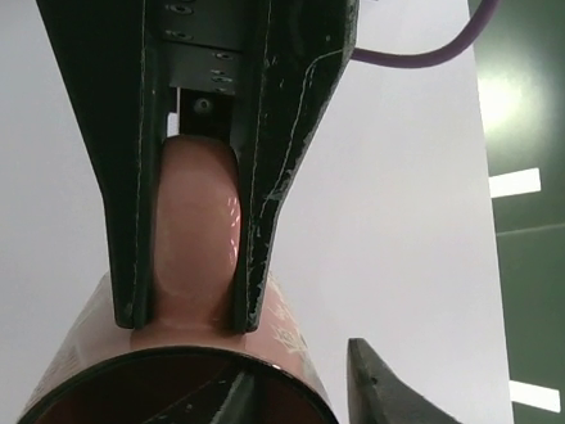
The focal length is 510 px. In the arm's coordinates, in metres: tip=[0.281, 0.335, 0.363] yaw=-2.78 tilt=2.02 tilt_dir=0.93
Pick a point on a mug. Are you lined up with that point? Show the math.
Mug: pixel (82, 380)
Where the gripper would land if it went straight down: (31, 422)
Error right in the picture ≈ 0.011 m
Error up in the picture ≈ -0.014 m (as if seen from straight overhead; perspective puts the point's pixel above the landing spot)
Picture right, in the arm's axes = (cos(yaw), sin(yaw)) = (cos(-2.78), sin(-2.78)) = (-0.935, -0.354)
Picture up, in the arm's axes = (-sin(yaw), cos(yaw)) = (0.354, -0.935)
Move = error right × picture right + error up × picture up = 0.011 × (-0.935, -0.354) + (-0.014) × (0.354, -0.935) = (-0.015, 0.009) m
Target = tip + move = (0.281, 0.335) + (-0.015, 0.009) = (0.266, 0.344) m
Distance to move = √((-0.015)² + 0.009²) = 0.017 m
Lined up (within 0.02 m)? 0.017 < 0.02, so yes
